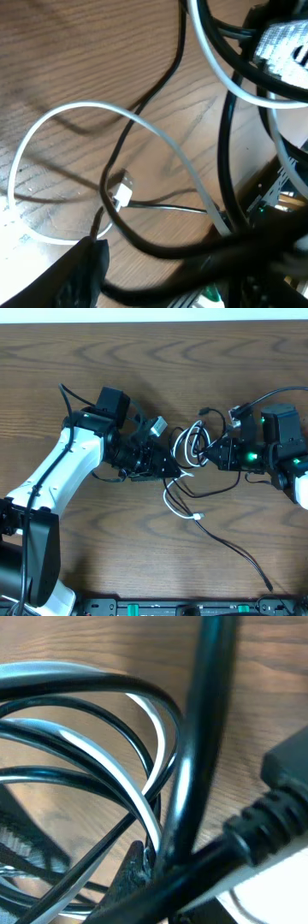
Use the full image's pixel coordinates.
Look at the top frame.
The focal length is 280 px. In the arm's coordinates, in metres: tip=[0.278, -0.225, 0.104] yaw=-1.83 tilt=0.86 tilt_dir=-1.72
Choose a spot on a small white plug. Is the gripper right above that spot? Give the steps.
Small white plug: at (121, 196)
Where the gripper would land: (15, 163)
Error right in the image ≈ 0.078 m
Error up in the image ≈ -0.054 m
Image right, in the arm's axes = (cos(yaw), sin(yaw)) = (cos(-1.83), sin(-1.83)) = (-0.256, -0.967)
Image up, in the arm's axes = (-sin(yaw), cos(yaw)) = (0.967, -0.256)
Move = error right · image right + error up · image up = 0.078 · (-0.256, -0.967) + (-0.054) · (0.967, -0.256) = (-0.072, -0.062) m
Target = tip + move = (0.278, -0.225) + (-0.072, -0.062) = (0.206, -0.287) m
Length of the move = √((-0.072)² + (-0.062)²) = 0.095 m
Lined up (within 0.02 m)? 0.095 ≥ 0.02, so no
